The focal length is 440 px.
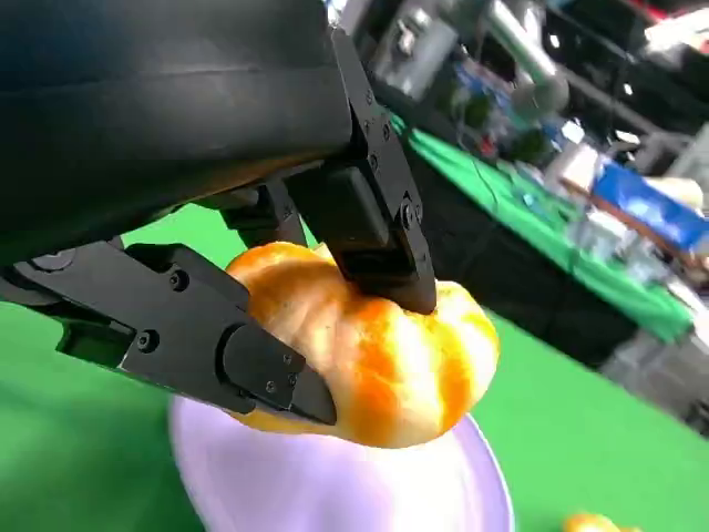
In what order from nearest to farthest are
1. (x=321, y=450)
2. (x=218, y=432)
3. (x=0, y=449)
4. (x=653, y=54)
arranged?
(x=0, y=449) → (x=218, y=432) → (x=321, y=450) → (x=653, y=54)

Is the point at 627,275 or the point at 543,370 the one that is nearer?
the point at 543,370

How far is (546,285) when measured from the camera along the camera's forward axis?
2.796 ft

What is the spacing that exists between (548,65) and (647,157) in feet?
14.141

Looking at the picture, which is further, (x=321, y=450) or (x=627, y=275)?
(x=627, y=275)

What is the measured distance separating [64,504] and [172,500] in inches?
1.46

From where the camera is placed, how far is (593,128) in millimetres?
4731

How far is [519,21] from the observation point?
4.595 ft

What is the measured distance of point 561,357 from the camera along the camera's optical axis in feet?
1.774

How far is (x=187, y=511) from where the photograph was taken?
6.85 inches

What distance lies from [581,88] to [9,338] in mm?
5536

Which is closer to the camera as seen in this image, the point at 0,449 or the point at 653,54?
the point at 0,449

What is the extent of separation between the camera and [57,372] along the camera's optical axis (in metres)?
0.194

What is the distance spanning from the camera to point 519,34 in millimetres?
1290

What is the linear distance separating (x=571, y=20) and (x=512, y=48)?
404.0 cm

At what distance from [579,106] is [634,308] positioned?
15.397 ft

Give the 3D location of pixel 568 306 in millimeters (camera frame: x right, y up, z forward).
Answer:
(412, -77, 861)

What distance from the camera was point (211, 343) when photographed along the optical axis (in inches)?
3.70

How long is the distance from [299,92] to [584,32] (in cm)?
552.9

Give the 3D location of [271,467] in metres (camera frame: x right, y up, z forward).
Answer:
(-0.042, -0.096, 0.208)

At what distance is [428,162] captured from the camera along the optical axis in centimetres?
79.6

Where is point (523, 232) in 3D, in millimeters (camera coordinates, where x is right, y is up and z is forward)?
(306, 67, 820)

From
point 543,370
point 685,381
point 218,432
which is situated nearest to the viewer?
point 218,432
